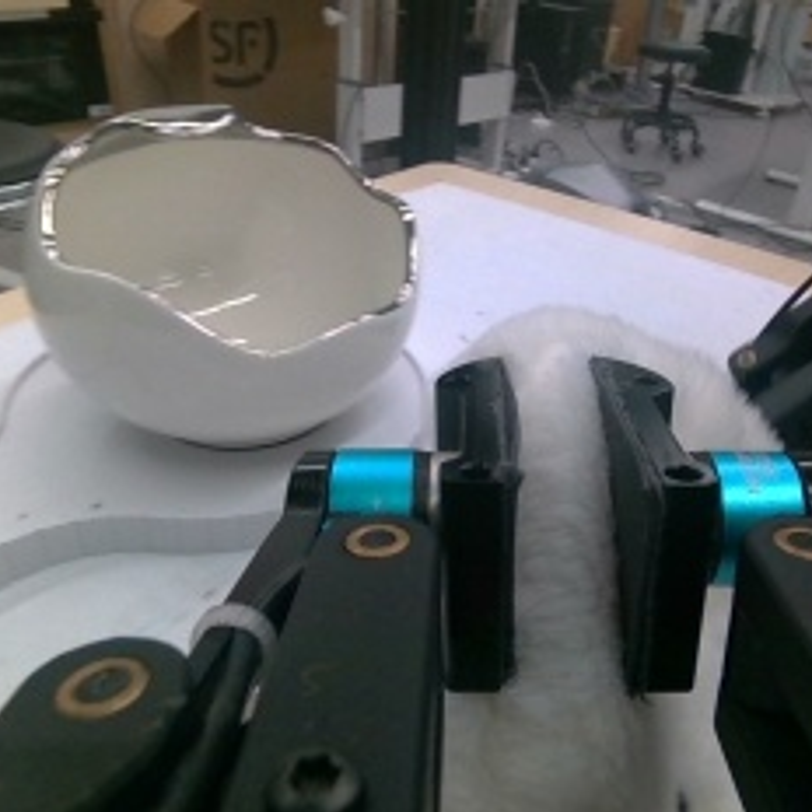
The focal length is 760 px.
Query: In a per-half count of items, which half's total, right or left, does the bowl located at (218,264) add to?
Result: left
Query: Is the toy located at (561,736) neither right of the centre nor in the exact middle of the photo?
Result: no
